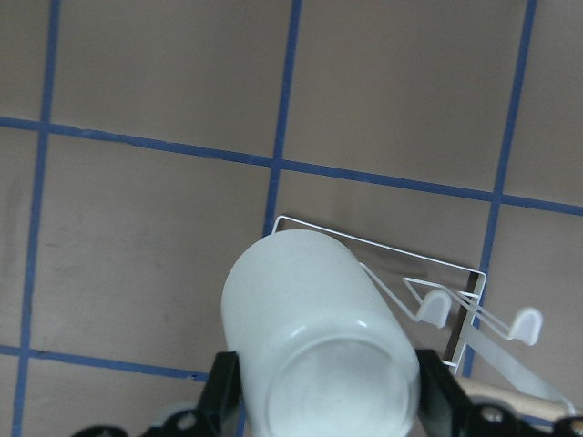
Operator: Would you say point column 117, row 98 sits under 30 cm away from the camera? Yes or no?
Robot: no
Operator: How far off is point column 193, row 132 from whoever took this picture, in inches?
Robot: About 16.9 in.
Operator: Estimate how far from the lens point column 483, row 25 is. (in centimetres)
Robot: Approximately 42.9 cm.
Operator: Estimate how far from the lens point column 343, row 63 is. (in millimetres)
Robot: Roughly 428 mm.
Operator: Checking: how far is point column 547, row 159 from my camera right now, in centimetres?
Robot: It's 44.3 cm away.
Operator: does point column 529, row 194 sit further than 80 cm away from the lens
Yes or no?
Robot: no
